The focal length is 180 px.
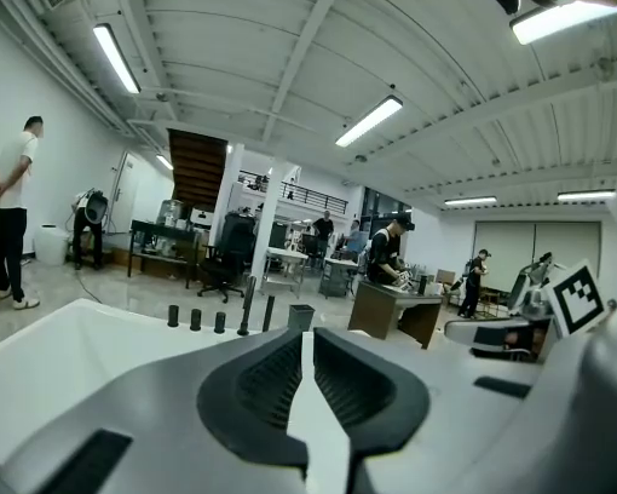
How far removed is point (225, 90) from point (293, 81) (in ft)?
3.452

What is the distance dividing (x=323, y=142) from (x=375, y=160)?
1033mm

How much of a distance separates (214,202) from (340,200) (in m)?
3.837

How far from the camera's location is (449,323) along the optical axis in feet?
0.634

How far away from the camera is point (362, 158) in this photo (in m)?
2.714

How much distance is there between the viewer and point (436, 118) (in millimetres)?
1802

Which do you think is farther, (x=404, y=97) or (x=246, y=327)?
(x=404, y=97)

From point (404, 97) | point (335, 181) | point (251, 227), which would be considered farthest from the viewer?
point (335, 181)

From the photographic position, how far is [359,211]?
17.372 ft

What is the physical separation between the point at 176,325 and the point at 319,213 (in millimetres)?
5251

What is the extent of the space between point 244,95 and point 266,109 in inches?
16.38

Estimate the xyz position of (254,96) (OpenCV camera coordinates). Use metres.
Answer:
(-0.771, -2.167, 2.097)

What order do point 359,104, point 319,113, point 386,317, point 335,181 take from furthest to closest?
1. point 335,181
2. point 319,113
3. point 359,104
4. point 386,317

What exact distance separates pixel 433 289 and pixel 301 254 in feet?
7.494

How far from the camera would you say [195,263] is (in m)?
2.865

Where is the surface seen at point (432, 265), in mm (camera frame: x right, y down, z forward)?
(3585, 573, 4733)

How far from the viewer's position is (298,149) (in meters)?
3.402

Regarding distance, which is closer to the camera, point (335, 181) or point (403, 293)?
point (403, 293)

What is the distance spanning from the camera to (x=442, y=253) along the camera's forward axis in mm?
4574

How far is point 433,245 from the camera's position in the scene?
4718mm

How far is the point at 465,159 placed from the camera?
2.418 m

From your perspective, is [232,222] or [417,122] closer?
[417,122]

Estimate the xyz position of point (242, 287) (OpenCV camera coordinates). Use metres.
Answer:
(-1.207, 0.754, 3.219)
